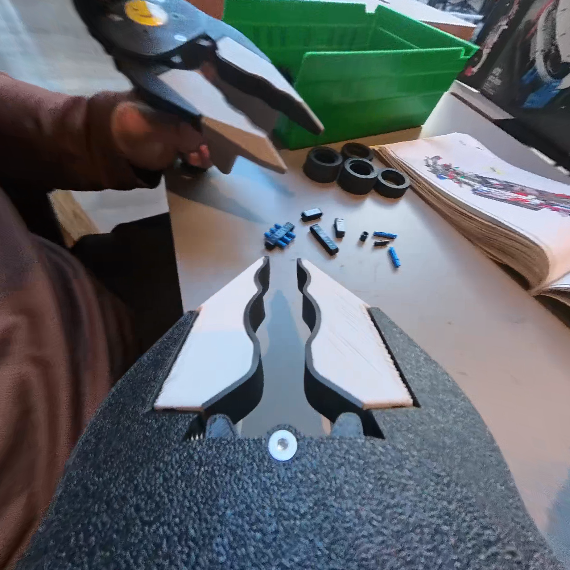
[request] How much depth separates the point at (49,477) from the point at (410,323)?
[reply] About 2.7 inches.
[request] How much depth separates the point at (550,236) from the point at (514,192)?
[reply] About 2.6 inches.
[request] How much depth separates the point at (167,456) from the point at (9,532)?
[reply] About 3.0 inches.
